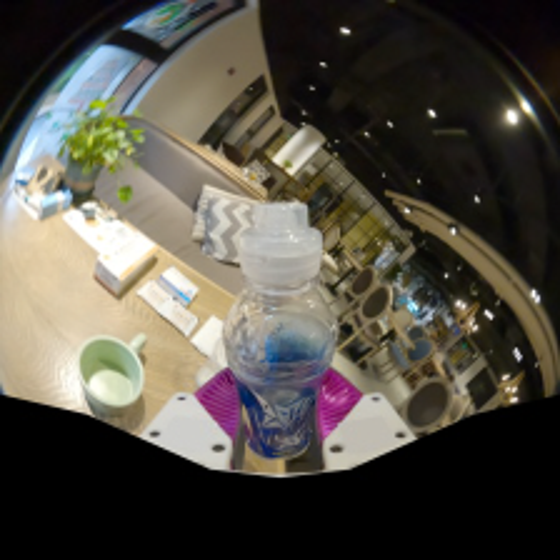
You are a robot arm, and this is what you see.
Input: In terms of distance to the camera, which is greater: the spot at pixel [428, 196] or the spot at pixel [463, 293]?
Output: The spot at pixel [463, 293] sits farther back.
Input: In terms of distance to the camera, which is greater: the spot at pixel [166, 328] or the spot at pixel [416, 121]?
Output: The spot at pixel [416, 121] sits farther back.
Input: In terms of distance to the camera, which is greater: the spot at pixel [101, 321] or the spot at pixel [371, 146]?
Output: The spot at pixel [371, 146] sits farther back.
